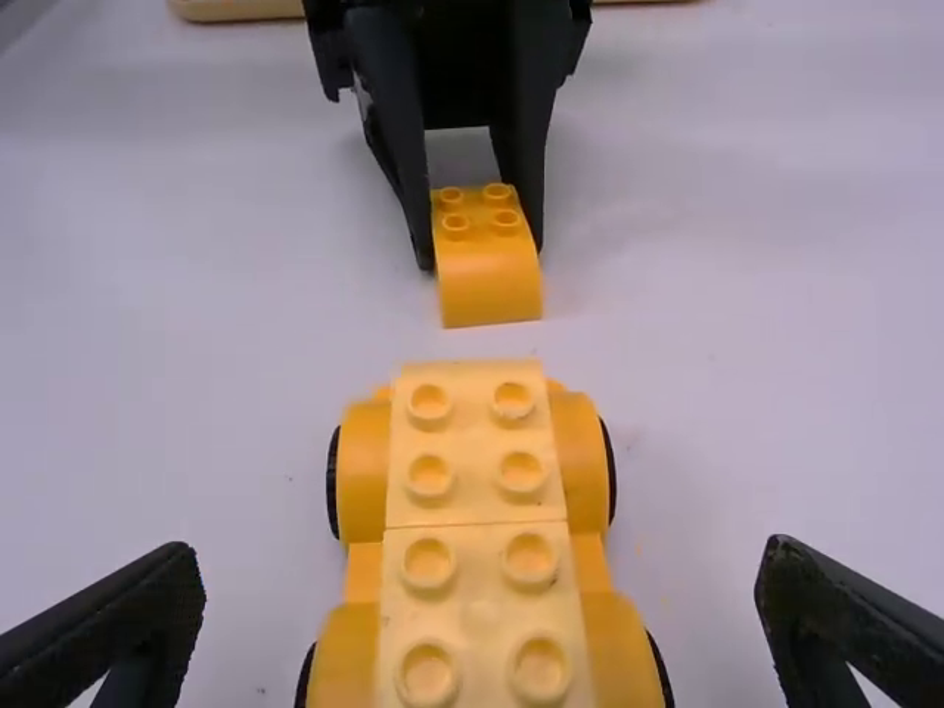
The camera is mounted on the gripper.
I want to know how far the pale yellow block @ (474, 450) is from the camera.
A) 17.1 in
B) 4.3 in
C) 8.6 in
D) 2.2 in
B
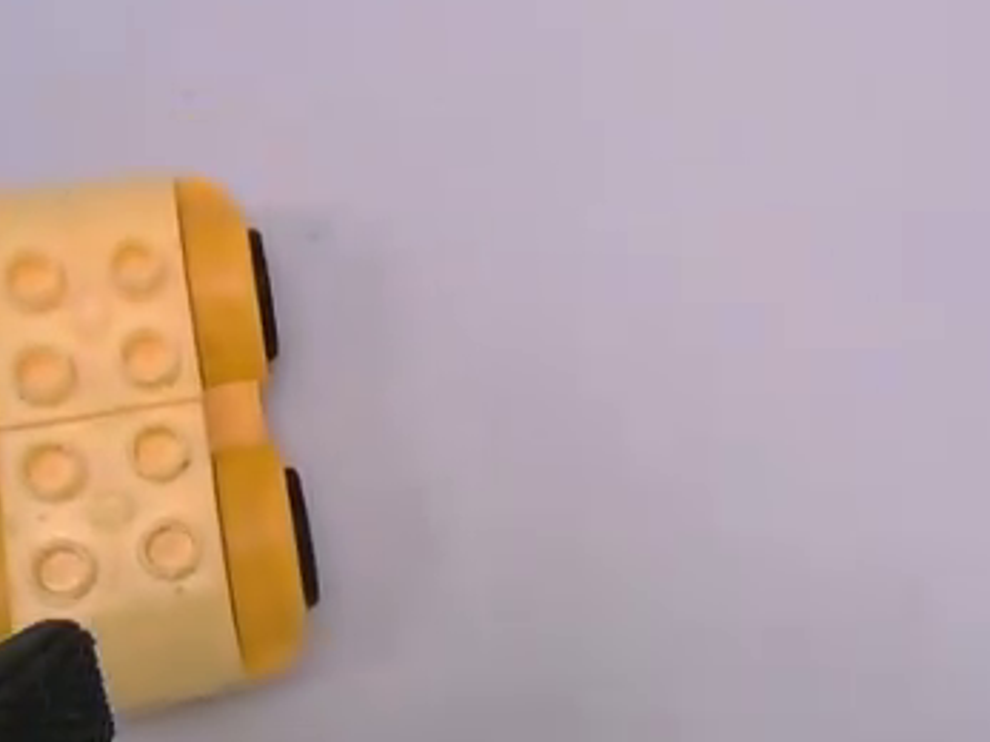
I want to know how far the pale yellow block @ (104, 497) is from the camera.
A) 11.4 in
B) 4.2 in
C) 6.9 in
C
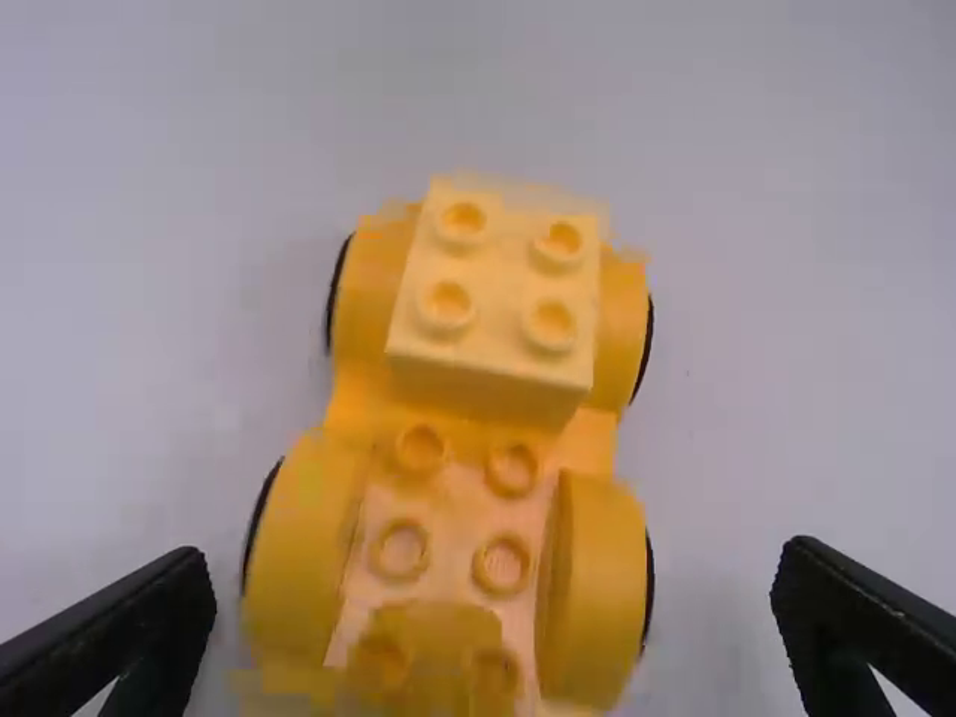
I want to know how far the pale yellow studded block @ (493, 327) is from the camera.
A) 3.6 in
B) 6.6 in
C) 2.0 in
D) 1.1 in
A
